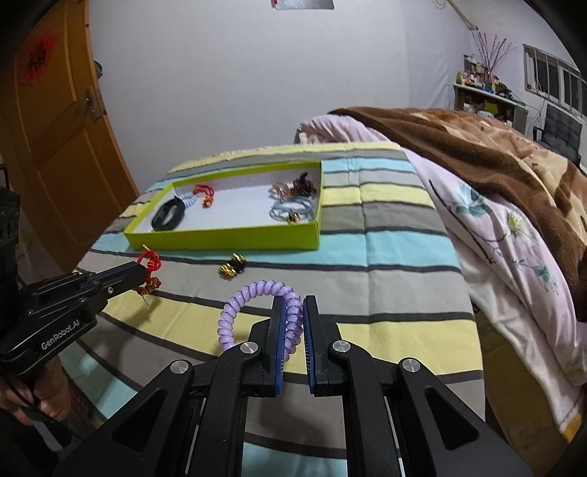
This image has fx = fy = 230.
is point (374, 105) nearer to camera compared to point (426, 235)
Answer yes or no. no
Please tell me whether point (126, 216) or point (454, 323) is farther from the camera. point (126, 216)
Is it more than 60 cm from the camera to point (223, 197)? Answer yes or no. no
For the log: distance between point (226, 221) and point (126, 216)? approx. 28.0 cm
Can you estimate how far point (426, 235) is from point (223, 197)? approx. 28.9 cm
how far away is point (395, 302) from the camera in this shot approx. 16.5 cm
Is point (226, 221) in excess of 10 cm from the lens? Answer yes or no. yes
How far from point (374, 105) is point (454, 323)? approx. 168.2 cm
